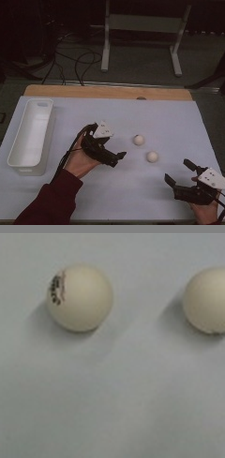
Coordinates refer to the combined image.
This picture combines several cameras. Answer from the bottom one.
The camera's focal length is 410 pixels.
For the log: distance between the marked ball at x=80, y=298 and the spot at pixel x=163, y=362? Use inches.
Around 2.5 inches, point to point.
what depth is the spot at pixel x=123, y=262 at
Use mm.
The spot at pixel x=123, y=262 sits about 296 millimetres away.
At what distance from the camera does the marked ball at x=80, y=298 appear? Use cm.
I'd say 23.0 centimetres.
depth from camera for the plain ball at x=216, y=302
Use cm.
Close to 23.4 centimetres.
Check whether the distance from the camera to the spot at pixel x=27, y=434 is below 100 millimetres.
No.
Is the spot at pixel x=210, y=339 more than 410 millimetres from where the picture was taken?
No.
